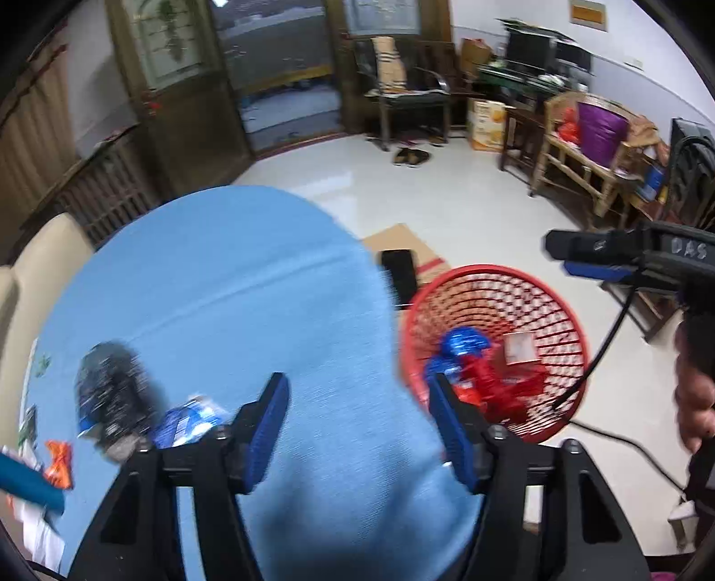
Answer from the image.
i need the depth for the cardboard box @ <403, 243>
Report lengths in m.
0.600

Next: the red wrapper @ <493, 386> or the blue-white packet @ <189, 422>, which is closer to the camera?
blue-white packet

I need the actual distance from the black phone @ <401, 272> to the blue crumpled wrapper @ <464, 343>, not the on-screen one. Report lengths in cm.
20.9

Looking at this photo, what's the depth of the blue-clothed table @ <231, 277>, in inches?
13.3

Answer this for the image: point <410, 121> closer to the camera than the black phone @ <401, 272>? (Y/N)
N

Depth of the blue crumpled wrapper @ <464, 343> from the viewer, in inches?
14.7

